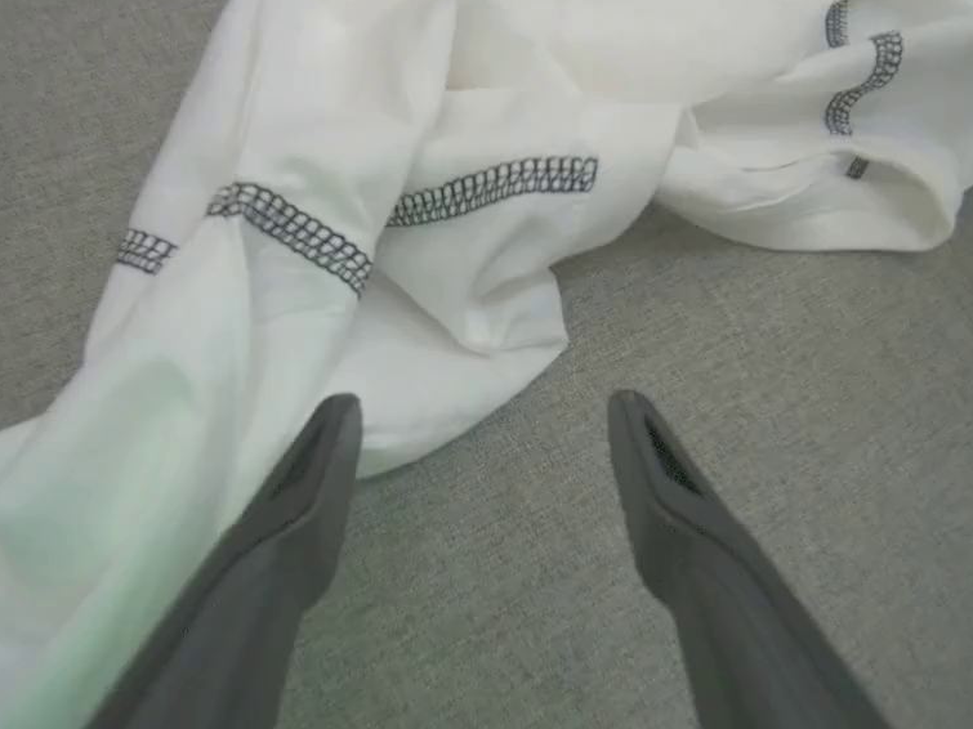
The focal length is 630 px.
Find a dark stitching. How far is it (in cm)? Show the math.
Pixel: (248, 201)
Edge pixels: (218, 190), (369, 271)
Apparent size = sqrt((369 - 218)^2 + (271 - 190)^2) = 171 px
Physical size ≈ 3.1 cm
Depth = focal length * physical size / apparent size = 630 * 3.1 / 171 = 11.4 cm
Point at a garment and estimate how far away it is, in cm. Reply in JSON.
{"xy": [477, 85], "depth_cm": 14.5}
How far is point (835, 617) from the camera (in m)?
0.155
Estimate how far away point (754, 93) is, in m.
0.174
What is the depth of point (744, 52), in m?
0.170
